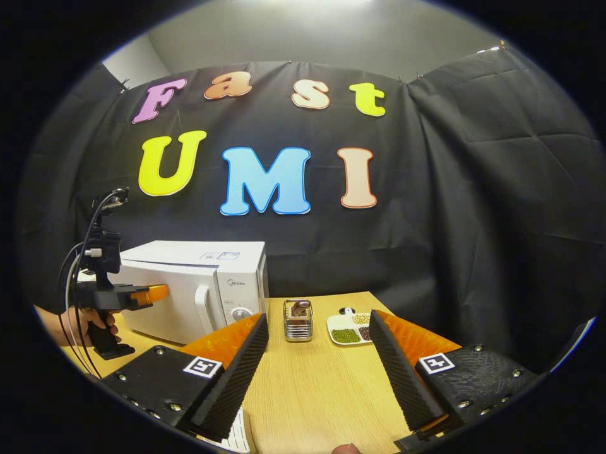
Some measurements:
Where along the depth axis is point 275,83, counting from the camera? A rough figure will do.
About 75 cm
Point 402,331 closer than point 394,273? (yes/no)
Yes
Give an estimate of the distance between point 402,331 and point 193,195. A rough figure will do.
About 80 cm
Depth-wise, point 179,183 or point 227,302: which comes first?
Point 227,302
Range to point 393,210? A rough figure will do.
About 80 cm
